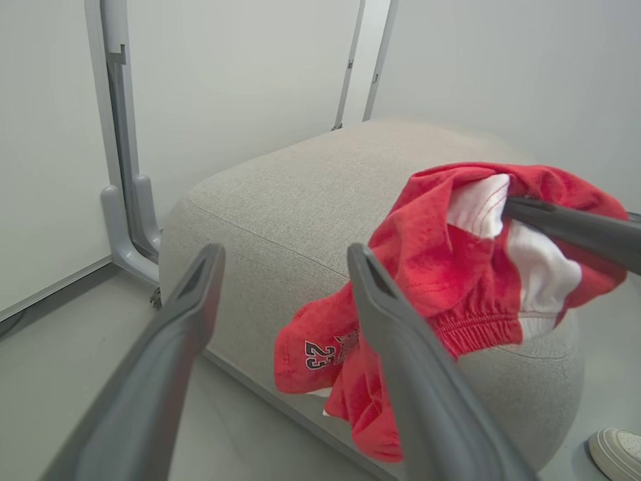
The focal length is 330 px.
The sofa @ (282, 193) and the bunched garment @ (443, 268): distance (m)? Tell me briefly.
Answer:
About 0.311 meters apart.
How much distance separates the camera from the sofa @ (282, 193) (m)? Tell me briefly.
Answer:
About 0.457 meters from the camera.
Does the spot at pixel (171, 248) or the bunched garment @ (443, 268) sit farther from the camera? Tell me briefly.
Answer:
The spot at pixel (171, 248) is deeper.
